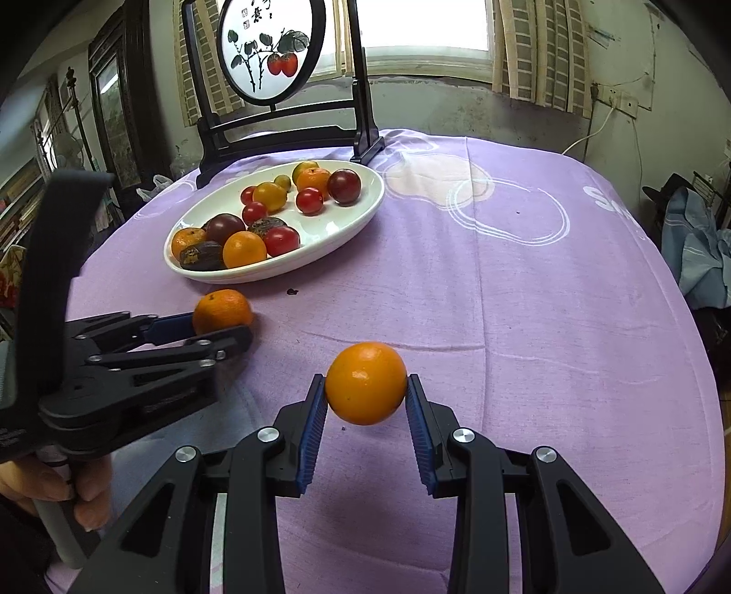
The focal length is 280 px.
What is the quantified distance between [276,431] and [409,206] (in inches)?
10.88

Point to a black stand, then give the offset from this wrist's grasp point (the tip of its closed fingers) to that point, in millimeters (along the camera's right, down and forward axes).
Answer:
(293, 133), offset (-133, -357, 292)

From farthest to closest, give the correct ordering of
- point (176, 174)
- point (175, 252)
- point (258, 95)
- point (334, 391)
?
point (176, 174) → point (258, 95) → point (175, 252) → point (334, 391)

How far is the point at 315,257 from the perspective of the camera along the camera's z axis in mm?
223

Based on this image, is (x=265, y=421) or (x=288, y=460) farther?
(x=265, y=421)

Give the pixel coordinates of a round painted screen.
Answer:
[271, 50]

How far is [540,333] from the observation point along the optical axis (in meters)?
0.17

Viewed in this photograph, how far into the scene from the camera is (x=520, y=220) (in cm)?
25.7

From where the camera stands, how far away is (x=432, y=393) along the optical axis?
0.16 meters

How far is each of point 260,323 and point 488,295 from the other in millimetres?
175

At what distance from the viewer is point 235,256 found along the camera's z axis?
0.20m

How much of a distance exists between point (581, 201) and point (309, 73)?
0.43 metres

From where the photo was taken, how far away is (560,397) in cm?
13.8

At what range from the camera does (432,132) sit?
86.5 centimetres

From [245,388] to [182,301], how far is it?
0.430 ft

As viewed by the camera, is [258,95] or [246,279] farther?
[258,95]

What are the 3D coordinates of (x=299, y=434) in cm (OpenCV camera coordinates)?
(-2.1, 3.8, 8.0)

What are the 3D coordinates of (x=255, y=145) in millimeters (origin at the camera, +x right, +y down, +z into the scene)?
(-217, -323, 451)

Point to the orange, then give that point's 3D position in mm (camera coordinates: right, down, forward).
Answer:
(367, 383), at (0, 27, 104)

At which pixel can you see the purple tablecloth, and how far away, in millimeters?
(526,293), 197 millimeters

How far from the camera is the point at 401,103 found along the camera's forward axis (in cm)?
81.1
